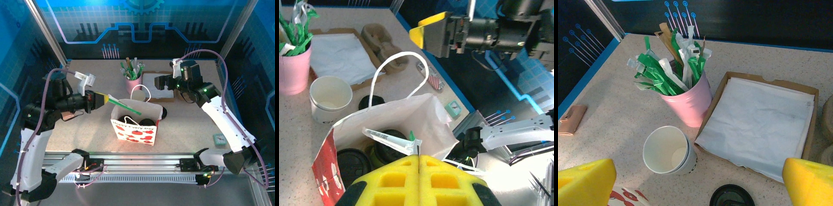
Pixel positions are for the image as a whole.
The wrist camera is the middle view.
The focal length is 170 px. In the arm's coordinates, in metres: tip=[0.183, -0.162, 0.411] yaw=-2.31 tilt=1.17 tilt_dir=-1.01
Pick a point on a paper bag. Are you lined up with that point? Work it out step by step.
Paper bag: at (425, 116)
Spot straight below the gripper: (323, 205)
Error right in the image ≈ 0.135 m
Error up in the image ≈ 0.170 m
Image right, in the arm's axes = (cos(yaw), sin(yaw)) = (cos(-2.31), sin(-2.31)) = (-0.674, -0.739)
Image up, in the arm's axes = (-sin(yaw), cos(yaw)) = (0.739, -0.674)
Move = error right · image right + error up · image up = 0.135 · (-0.674, -0.739) + 0.170 · (0.739, -0.674) = (0.035, -0.214) m
New position = tip + move = (0.183, -0.162) + (0.035, -0.214) = (0.218, -0.376) m
Length of the move = √(0.035² + (-0.214)²) = 0.217 m
Lined up (within 0.02 m)? 0.217 ≥ 0.02, so no
